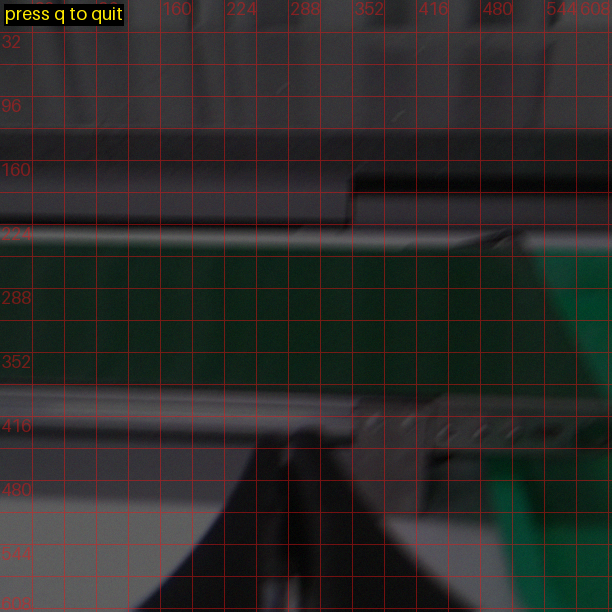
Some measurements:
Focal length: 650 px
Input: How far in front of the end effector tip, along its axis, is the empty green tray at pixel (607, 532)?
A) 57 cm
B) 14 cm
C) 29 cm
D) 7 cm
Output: B
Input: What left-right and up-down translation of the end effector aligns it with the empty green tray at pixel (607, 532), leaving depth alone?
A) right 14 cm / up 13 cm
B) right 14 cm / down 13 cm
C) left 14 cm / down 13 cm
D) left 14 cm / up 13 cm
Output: B
